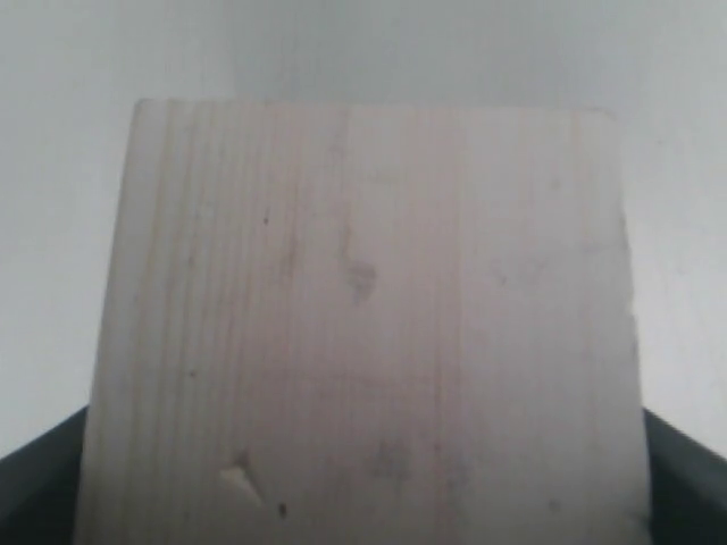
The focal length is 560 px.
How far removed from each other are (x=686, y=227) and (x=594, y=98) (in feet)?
0.142

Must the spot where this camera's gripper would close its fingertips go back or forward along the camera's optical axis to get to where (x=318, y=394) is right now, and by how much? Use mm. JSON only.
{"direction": "back", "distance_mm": 50}

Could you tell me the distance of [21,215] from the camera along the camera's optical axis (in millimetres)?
185

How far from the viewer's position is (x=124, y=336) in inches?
2.87

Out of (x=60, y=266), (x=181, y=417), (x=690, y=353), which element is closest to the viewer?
(x=181, y=417)

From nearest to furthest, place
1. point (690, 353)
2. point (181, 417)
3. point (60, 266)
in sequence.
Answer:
point (181, 417) → point (690, 353) → point (60, 266)

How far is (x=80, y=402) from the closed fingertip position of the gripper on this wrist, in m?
0.100

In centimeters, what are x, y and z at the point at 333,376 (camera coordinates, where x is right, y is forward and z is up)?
(-0.4, 7.1, -1.6)

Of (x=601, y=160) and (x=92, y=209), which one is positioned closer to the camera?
(x=601, y=160)

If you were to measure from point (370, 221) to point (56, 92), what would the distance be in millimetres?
163

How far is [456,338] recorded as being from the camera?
0.235 ft

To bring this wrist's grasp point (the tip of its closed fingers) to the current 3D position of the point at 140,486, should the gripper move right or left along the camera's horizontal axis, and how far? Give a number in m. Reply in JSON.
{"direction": "left", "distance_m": 0.026}

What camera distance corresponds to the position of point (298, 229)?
76mm

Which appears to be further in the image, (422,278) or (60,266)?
(60,266)

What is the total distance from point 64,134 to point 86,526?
0.506ft

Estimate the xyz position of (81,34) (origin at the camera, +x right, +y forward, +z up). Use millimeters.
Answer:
(-95, 192, 73)

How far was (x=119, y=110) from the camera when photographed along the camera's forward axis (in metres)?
0.186

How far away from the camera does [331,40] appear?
175mm

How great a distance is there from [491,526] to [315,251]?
0.129 ft

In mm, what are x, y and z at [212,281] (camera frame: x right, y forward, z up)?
(-20, 74, -4)

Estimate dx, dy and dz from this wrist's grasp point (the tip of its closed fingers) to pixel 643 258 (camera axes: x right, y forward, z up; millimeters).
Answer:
(76, 30, 30)

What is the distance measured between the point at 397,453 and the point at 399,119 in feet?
0.146

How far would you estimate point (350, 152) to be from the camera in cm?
7.8

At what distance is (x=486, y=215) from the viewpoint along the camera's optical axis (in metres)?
0.076

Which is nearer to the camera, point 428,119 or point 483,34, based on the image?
point 428,119

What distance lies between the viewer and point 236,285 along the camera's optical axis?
0.074 m

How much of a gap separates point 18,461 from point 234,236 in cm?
3.8
